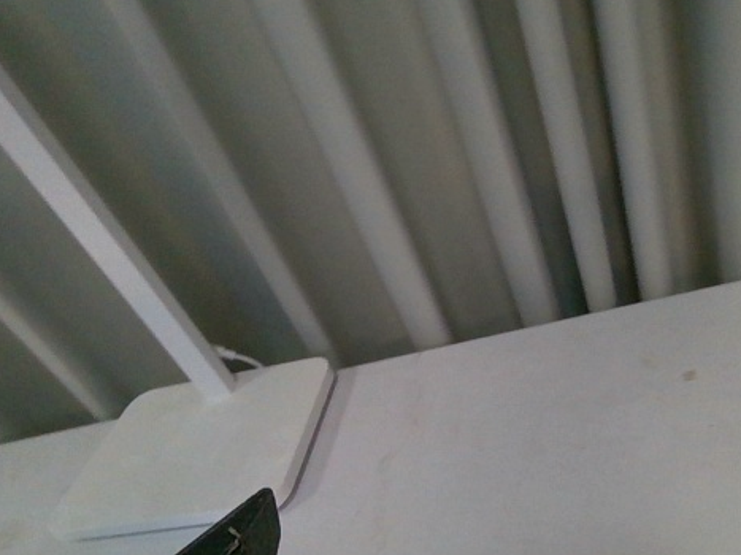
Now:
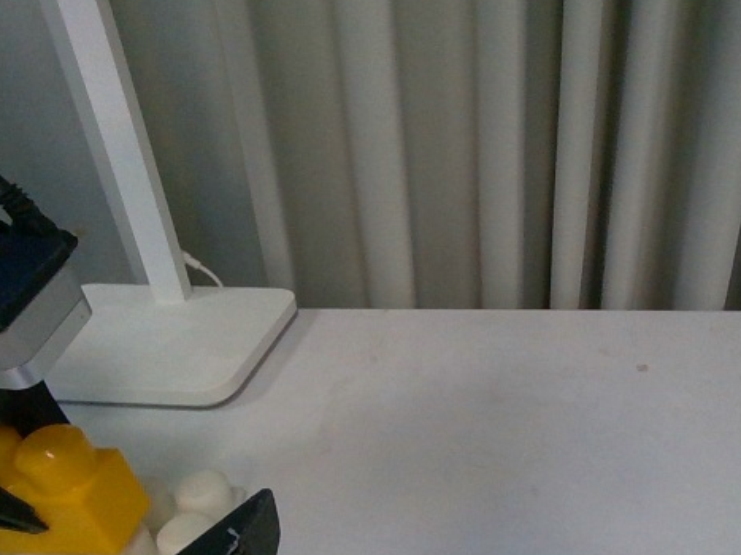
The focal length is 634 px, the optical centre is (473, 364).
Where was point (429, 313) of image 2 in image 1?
[462, 348]
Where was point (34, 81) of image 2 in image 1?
[40, 228]
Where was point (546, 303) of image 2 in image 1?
[582, 304]
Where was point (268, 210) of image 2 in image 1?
[282, 287]
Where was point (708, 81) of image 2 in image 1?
[696, 39]
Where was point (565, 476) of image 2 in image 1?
[616, 541]
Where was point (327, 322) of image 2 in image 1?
[366, 382]
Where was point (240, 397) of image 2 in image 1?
[296, 495]
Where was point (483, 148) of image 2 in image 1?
[470, 174]
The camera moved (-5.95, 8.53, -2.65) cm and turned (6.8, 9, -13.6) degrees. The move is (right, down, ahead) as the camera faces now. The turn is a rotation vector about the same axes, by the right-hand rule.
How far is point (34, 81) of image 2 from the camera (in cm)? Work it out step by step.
Same point in image 1: (40, 228)
Lens distortion: small
Corrected for the turn = (40, 228) rotated by (-6.8, -9, 13.6) degrees = (-65, 173)
Shift in x = -65 − 34 = -99 px
Pixels from centre = -65 − 473 = -538 px
Depth = (focal length × move right − pixels from centre × move ahead) / shift = (634 × (-5.95) − (-538) × (-2.65)) / (-99) = (-3772.3 − 1425.7) / (-99) = -5198 / (-99) = 52.5 cm
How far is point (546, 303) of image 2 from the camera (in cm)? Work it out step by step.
Same point in image 1: (582, 304)
Lens distortion: small
Corrected for the turn = (582, 304) rotated by (-6.8, -9, 13.6) degrees = (484, 394)
Shift in y = 394 − 303 = 91 px
Pixels from centre = 394 − 364 = 30 px
Depth = (focal length × move down − pixels from centre × move ahead) / shift = (634 × 8.53 − 30 × (-2.65)) / 91 = (5408.02 − (-79.5)) / 91 = 5487.52 / 91 = 60.3 cm
